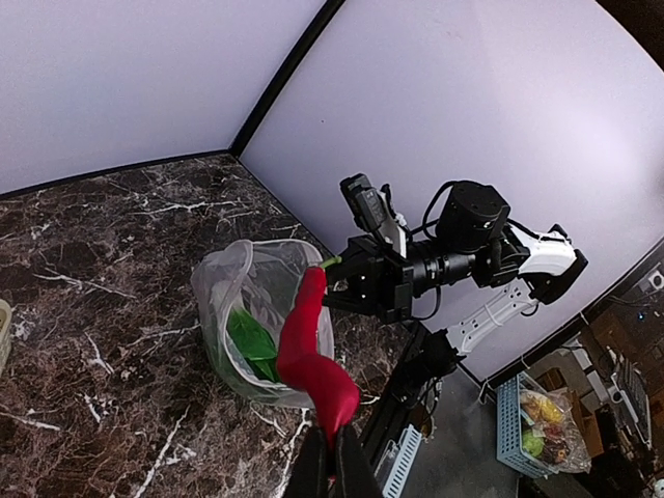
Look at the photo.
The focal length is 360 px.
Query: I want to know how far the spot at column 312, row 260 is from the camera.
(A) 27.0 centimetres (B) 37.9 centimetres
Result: (B) 37.9 centimetres
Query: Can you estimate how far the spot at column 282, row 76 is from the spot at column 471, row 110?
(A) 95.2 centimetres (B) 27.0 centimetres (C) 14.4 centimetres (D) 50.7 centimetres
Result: (D) 50.7 centimetres
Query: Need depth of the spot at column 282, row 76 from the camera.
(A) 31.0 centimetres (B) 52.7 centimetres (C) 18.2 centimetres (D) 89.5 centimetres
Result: (D) 89.5 centimetres
